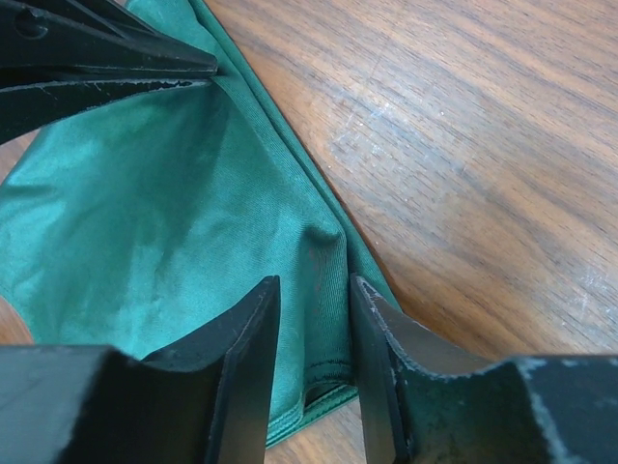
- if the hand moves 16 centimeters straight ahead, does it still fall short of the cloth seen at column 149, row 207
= no
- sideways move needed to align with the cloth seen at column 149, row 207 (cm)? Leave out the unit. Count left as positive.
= 9.5
